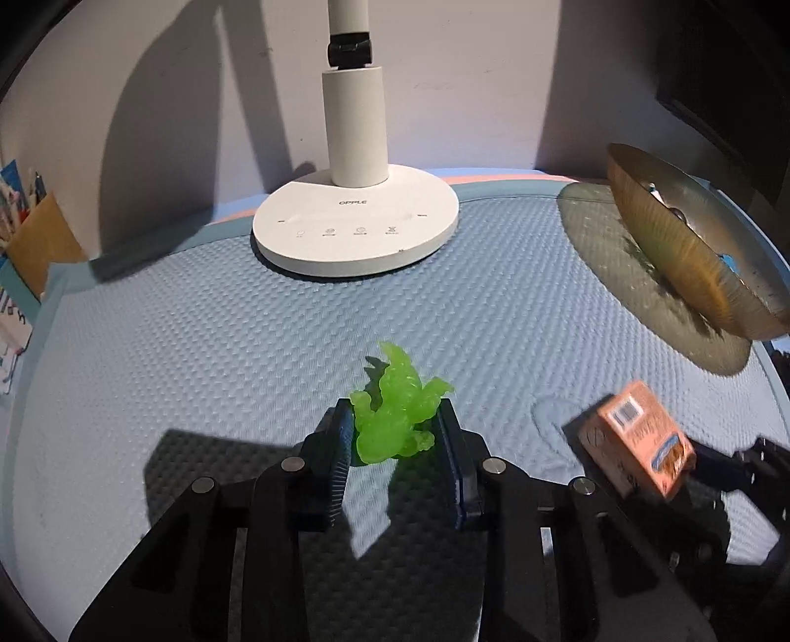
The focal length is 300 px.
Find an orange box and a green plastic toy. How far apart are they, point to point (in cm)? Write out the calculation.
Orange box: pixel (632, 437), depth ~ 9.0 cm
Green plastic toy: pixel (388, 433), depth ~ 10.9 cm
Difference across the image ~ 10.1 cm
Depth difference = 10.9 - 9.0 = 1.9 cm
Distance = sqrt(difference across the image**2 + depth difference**2) = sqrt(10.1**2 + 1.9**2) = 10.3 cm
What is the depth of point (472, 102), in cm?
24.6
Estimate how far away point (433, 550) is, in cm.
9.1
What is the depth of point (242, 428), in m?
0.122
